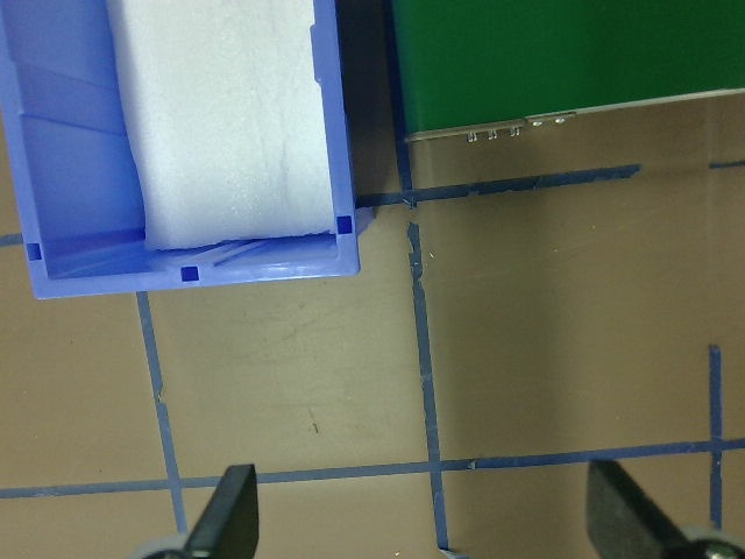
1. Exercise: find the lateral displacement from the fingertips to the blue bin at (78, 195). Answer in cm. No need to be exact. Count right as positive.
-21
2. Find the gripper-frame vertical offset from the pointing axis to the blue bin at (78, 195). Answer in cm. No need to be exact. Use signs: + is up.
9
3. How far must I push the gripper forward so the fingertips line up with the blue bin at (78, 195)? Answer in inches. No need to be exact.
8
